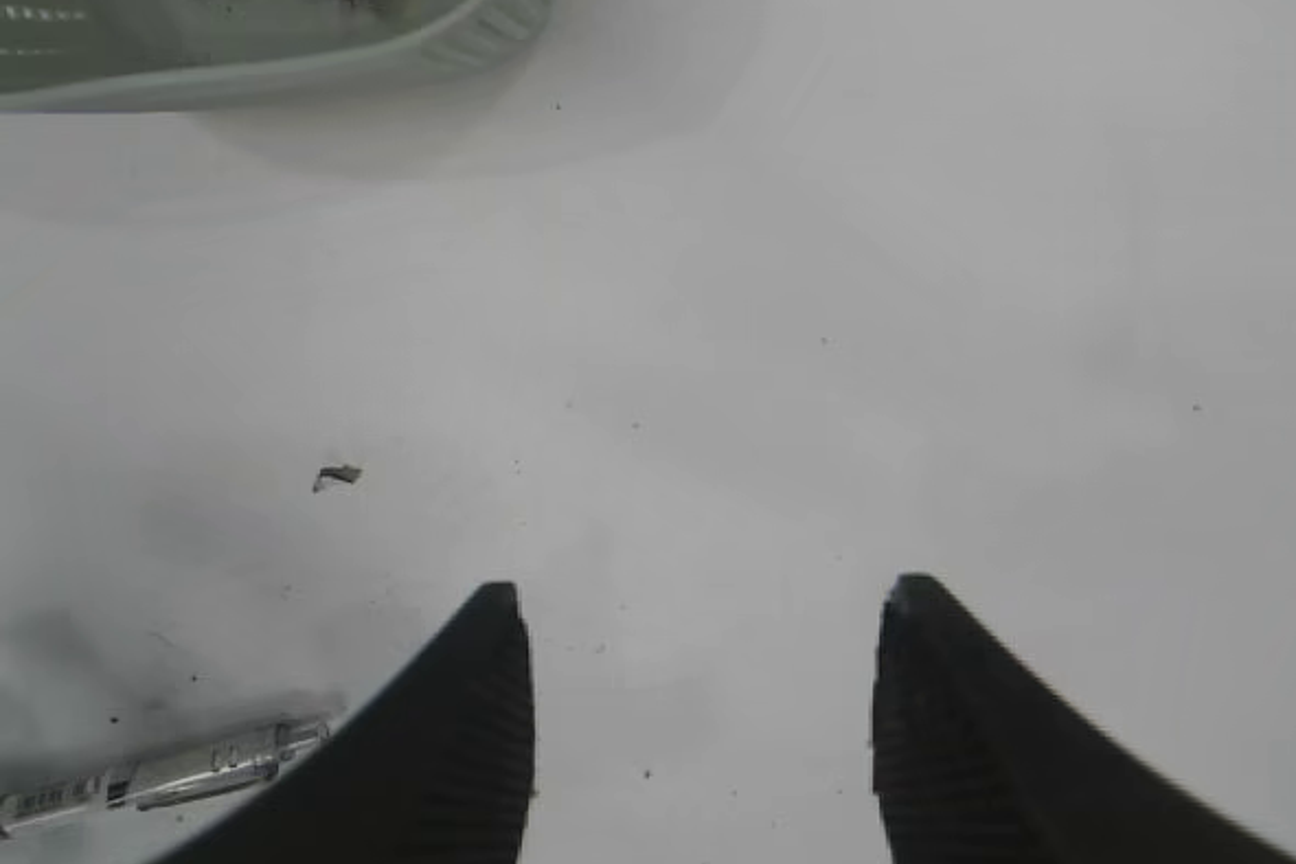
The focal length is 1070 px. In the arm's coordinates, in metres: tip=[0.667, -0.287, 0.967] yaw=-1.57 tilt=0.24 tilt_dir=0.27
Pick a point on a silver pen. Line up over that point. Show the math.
Silver pen: pixel (242, 759)
Going straight down, the gripper lands at: (722, 349)
Error right in the image: about -0.132 m
Error up in the image: about -0.114 m
Image right, in the arm's axes = (cos(yaw), sin(yaw)) = (cos(-1.57), sin(-1.57)) = (0.001, -1.000)
Image up, in the arm's axes = (-sin(yaw), cos(yaw)) = (1.000, 0.001)
Move = error right * image right + error up * image up = -0.132 * (0.001, -1.000) + (-0.114) * (1.000, 0.001) = (-0.114, 0.132) m
Target = tip + move = (0.667, -0.287) + (-0.114, 0.132) = (0.553, -0.155) m
Length of the move = sqrt((-0.114)^2 + 0.132^2) = 0.174 m
Lined up already (within 0.02 m)? 0.174 >= 0.02, so no
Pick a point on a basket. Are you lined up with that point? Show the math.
Basket: pixel (104, 25)
Going straight down, the gripper lands at: (722, 349)
Error right in the image: about -0.161 m
Error up in the image: about 0.083 m
Image right, in the arm's axes = (cos(yaw), sin(yaw)) = (cos(-1.57), sin(-1.57)) = (0.001, -1.000)
Image up, in the arm's axes = (-sin(yaw), cos(yaw)) = (1.000, 0.001)
Move = error right * image right + error up * image up = -0.161 * (0.001, -1.000) + 0.083 * (1.000, 0.001) = (0.083, 0.161) m
Target = tip + move = (0.667, -0.287) + (0.083, 0.161) = (0.750, -0.126) m
Length of the move = sqrt(0.083^2 + 0.161^2) = 0.181 m
Lined up (within 0.02 m)? 0.181 >= 0.02, so no
